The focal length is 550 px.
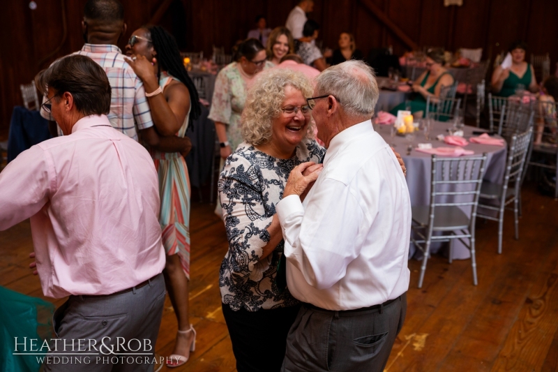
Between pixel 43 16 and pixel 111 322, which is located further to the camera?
pixel 43 16

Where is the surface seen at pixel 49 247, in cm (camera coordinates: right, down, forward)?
(-72, 19, 171)

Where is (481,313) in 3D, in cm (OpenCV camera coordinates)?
(133, 84, 361)

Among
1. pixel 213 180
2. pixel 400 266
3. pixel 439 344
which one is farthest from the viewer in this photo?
pixel 213 180

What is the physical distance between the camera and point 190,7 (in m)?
11.2

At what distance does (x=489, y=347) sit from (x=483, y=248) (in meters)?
1.65

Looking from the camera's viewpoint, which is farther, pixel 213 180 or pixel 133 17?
pixel 133 17

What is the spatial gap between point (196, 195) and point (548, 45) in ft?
27.7

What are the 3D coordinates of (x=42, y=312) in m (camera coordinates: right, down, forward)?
(-0.90, 0.48, 2.07)

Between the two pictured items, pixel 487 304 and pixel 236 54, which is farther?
pixel 236 54

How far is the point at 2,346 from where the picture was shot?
6.37 feet

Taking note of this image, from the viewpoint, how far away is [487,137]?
4793 mm

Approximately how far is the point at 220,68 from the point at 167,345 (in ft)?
21.2

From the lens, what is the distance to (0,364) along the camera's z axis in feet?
6.39

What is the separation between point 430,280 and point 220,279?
256 centimetres

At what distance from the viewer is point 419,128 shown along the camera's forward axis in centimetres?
518

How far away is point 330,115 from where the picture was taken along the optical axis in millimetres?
1608

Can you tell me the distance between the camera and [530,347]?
10.5 feet

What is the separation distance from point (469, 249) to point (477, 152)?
2.60 ft

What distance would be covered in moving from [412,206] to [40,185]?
3.21 meters

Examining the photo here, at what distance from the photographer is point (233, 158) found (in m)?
1.84

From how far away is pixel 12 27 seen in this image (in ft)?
27.2

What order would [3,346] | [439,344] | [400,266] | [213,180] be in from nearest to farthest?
[400,266] → [3,346] → [439,344] → [213,180]
